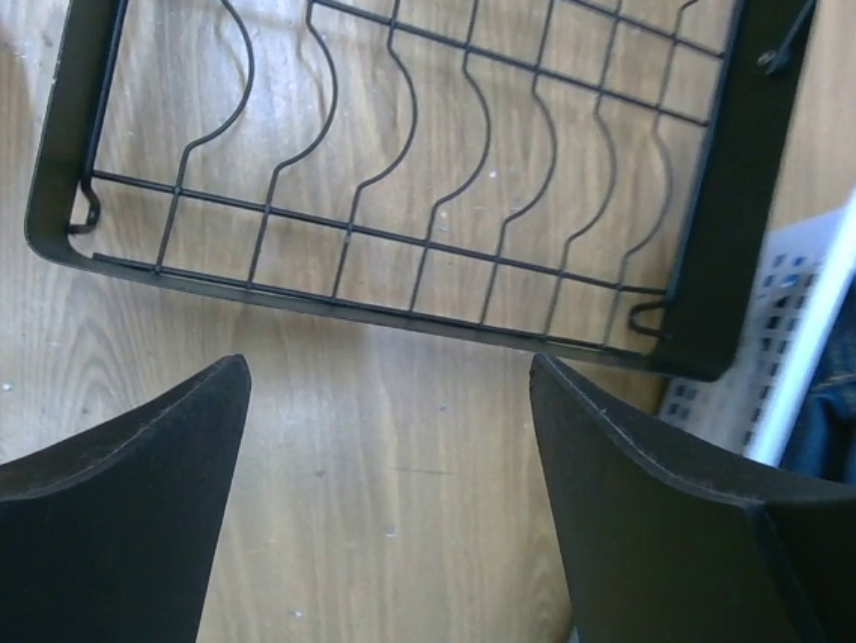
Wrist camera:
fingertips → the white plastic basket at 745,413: 7in.
